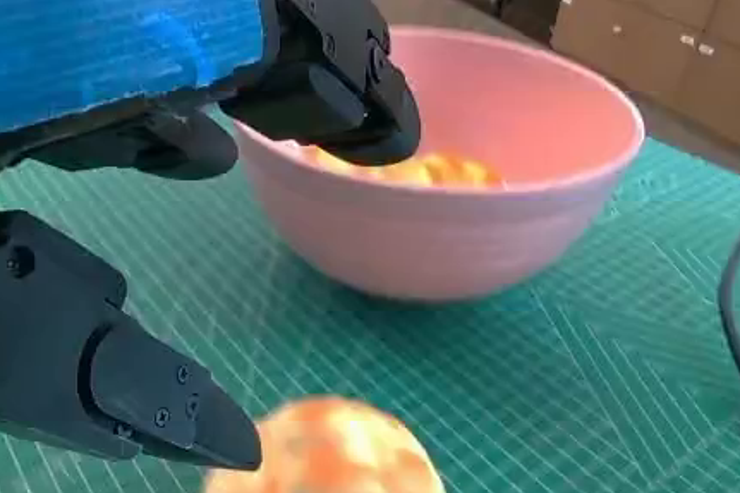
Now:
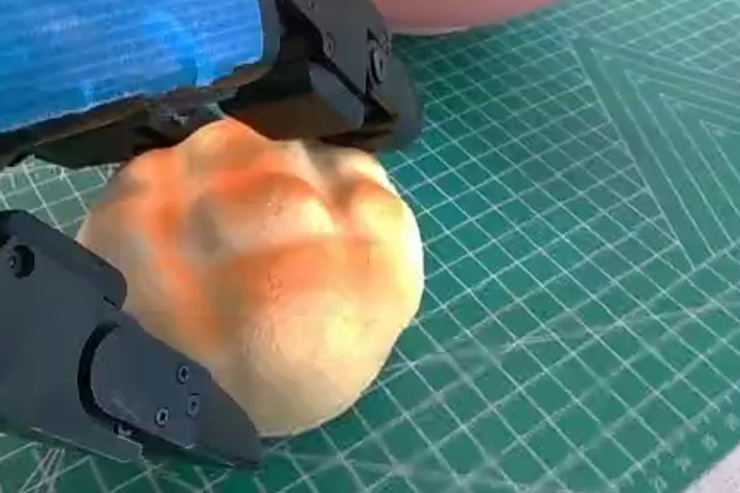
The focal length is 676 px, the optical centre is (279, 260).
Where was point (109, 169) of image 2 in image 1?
hidden
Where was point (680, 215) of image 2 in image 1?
[636, 441]
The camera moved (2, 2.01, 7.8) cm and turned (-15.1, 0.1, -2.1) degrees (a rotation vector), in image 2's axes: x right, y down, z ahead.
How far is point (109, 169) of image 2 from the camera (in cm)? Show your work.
Same point in image 1: hidden, so can't triangulate
Estimated depth ~ 20.0 cm
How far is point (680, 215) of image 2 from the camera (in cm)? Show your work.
Same point in image 1: (636, 441)
Lens distortion: small
Without the rotation = (636, 441) rotated by (15.1, -0.1, 2.1) degrees = (618, 271)
Disparity in x = 618 - 680 = -62 px
Pixels from centre = 618 - 279 = 339 px
Depth = (focal length * move right - pixels from centre * move ahead) / disparity = (676 * 2 - 339 * 7.8) / (-62) = (1352 - 2644.2) / (-62) = -1292.2 / (-62) = 20.8 cm
